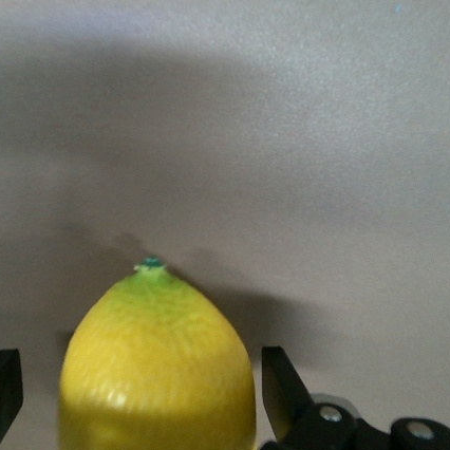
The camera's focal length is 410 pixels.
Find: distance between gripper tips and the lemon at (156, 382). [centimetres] 5.5 centimetres
